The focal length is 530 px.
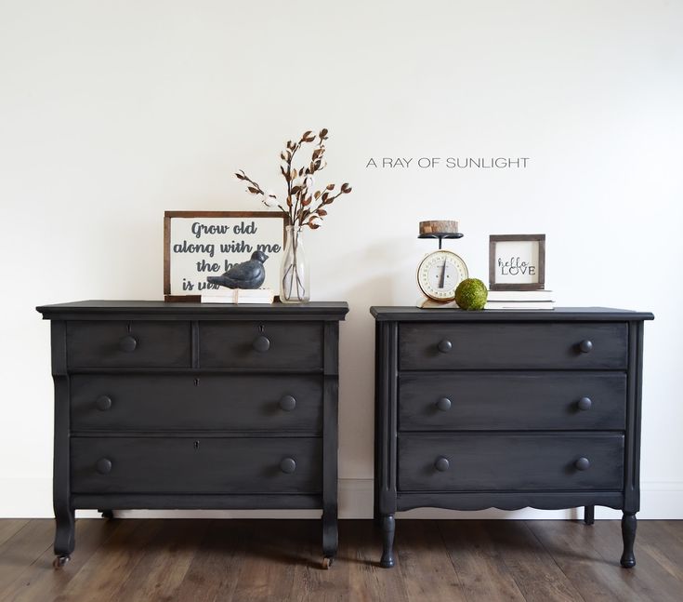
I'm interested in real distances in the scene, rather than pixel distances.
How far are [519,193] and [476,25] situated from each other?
28.1 inches

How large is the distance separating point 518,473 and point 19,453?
2012 mm

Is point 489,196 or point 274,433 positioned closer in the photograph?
point 274,433

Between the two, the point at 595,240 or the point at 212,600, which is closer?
the point at 212,600

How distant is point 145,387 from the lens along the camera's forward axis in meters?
1.80

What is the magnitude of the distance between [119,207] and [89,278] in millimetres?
325

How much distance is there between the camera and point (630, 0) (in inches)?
86.5

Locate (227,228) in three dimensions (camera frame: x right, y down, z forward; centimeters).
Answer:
(-47, -30, 216)

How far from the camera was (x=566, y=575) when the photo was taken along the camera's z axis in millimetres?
1773

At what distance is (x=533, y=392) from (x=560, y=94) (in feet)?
4.15

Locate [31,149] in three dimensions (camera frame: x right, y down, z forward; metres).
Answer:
(-1.29, -0.63, 2.21)

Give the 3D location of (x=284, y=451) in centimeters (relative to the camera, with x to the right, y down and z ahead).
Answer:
(-19, 51, 181)

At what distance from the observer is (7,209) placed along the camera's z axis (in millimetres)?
2223

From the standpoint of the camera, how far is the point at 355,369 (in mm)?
2244

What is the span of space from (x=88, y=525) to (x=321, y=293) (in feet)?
4.38

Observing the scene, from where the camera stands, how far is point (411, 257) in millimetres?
2236

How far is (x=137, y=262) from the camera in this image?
223 cm

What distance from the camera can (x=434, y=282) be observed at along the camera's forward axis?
79.7 inches

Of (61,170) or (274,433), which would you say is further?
(61,170)

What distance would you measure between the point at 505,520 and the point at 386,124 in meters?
1.72

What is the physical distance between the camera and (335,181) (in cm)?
222
